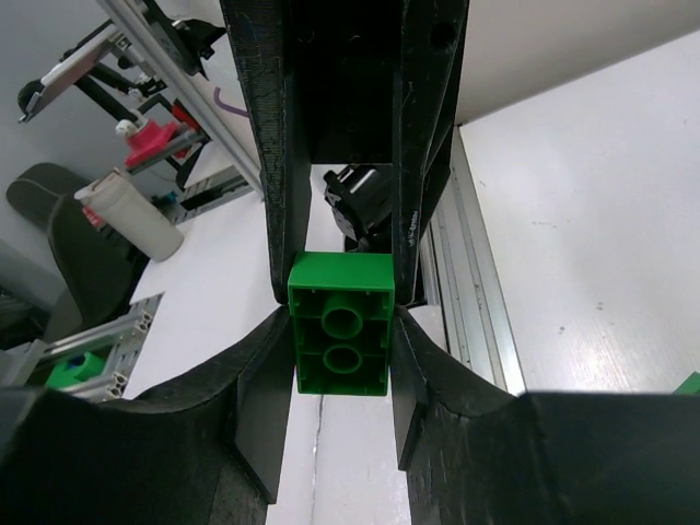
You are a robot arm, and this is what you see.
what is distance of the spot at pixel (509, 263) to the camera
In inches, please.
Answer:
19.1
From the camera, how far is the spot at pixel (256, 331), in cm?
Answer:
11.4
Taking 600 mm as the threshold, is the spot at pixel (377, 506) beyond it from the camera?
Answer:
No
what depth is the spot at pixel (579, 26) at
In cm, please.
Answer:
63.6
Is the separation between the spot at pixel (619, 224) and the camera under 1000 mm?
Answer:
Yes
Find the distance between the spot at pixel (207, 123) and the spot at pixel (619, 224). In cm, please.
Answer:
63.1
